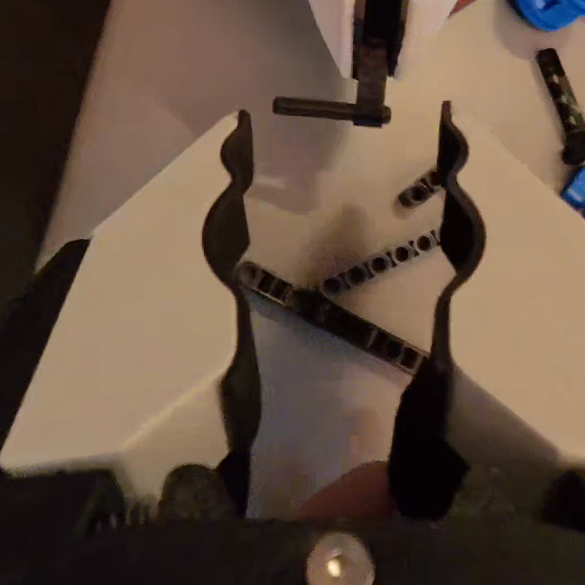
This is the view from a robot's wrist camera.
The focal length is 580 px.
**Does point (x=316, y=56) or point (x=442, y=342) sit farther from the camera?**
Of point (x=316, y=56) and point (x=442, y=342), the more distant from the viewpoint is point (x=316, y=56).

**Tell me which of point (x=326, y=377) and point (x=445, y=110) sits nearer to the lens.**
Point (x=326, y=377) and point (x=445, y=110) differ in depth, and the closer of them is point (x=445, y=110).

**I want to know how far point (x=462, y=129) is from the camera.**
The camera sees point (x=462, y=129) at a depth of 4.4 inches.

**Would you say point (x=49, y=275) or point (x=366, y=266) is farther from the camera?**
Between point (x=49, y=275) and point (x=366, y=266), the one lying at greater depth is point (x=366, y=266).

**Measure point (x=366, y=266) to point (x=316, y=56), straight line.**
distance from point (x=366, y=266) to point (x=316, y=56) is roughly 2.8 inches

**Report the point-to-point distance between point (x=326, y=377) and point (x=49, y=275).**
Measured point to point, point (x=326, y=377) and point (x=49, y=275) are 4.2 inches apart.

